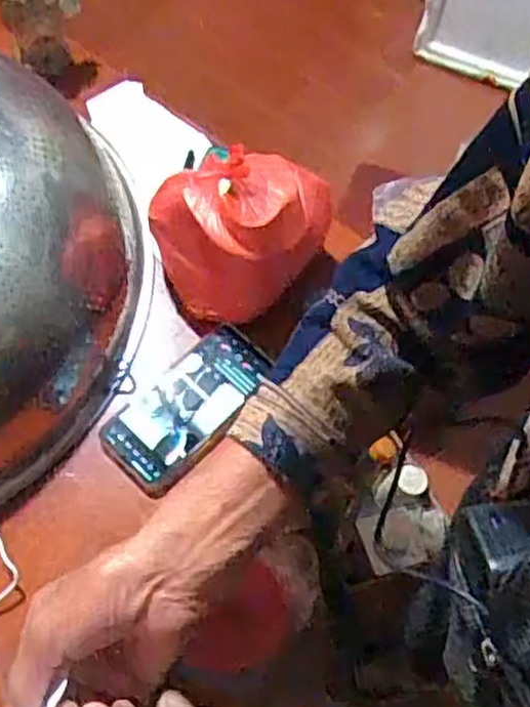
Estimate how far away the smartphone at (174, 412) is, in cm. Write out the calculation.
Edge pixels: (121, 470), (253, 344)
True size across the line of sight ≈ 16.8 cm
Size in pixels = √((253 − 121)² + (470 − 344)²) = 182 px
Focal length ≈ 790 px
Distance = focal length × true size ÷ size in pixels = 790 × 16.8 ÷ 182 = 72.9 cm
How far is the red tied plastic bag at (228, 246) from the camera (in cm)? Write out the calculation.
Edge pixels: (148, 219), (331, 219)
True size across the line of sight ≈ 17.3 cm
Size in pixels = 331 − 148 = 183 px
Distance = focal length × true size ÷ size in pixels = 790 × 17.3 ÷ 183 = 74.7 cm
